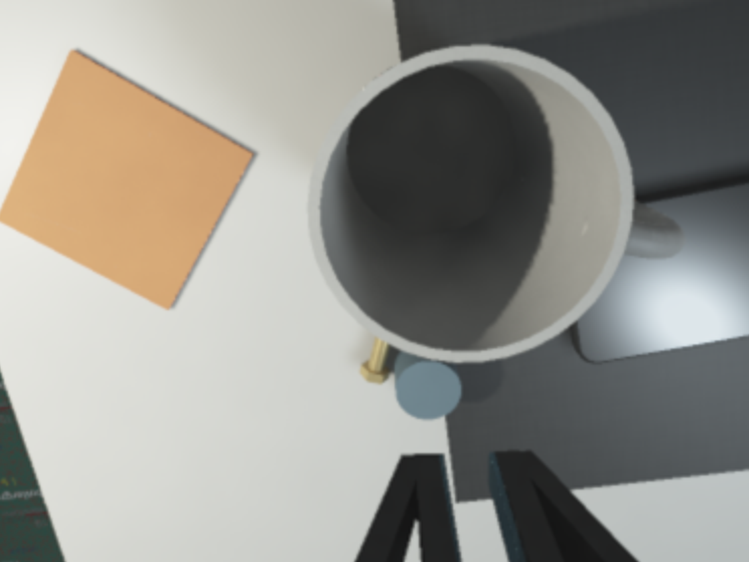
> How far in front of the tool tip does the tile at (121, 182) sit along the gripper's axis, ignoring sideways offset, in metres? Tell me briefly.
Looks like 0.182 m.
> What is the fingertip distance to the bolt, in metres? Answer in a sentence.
I'd put it at 0.192 m.
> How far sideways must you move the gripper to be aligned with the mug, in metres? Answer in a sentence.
I'd say 0.031 m right.
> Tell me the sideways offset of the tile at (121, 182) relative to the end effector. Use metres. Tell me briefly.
Estimate: 0.124 m left.
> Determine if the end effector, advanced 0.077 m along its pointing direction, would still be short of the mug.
Yes
